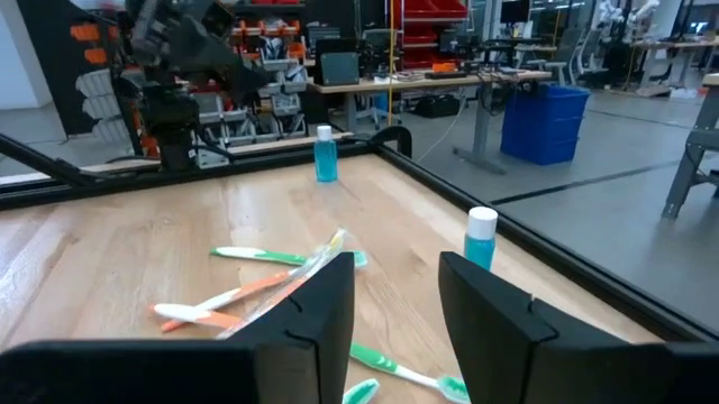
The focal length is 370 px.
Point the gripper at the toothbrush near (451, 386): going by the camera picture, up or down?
Down.
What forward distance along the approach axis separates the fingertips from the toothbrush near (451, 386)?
Approximately 91mm.
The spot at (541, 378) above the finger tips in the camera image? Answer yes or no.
No.
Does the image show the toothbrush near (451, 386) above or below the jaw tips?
Below.
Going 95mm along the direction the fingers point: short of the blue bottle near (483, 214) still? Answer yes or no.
Yes.
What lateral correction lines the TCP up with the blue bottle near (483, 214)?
Right: 89mm.
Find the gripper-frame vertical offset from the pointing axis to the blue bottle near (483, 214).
Down: 58mm.
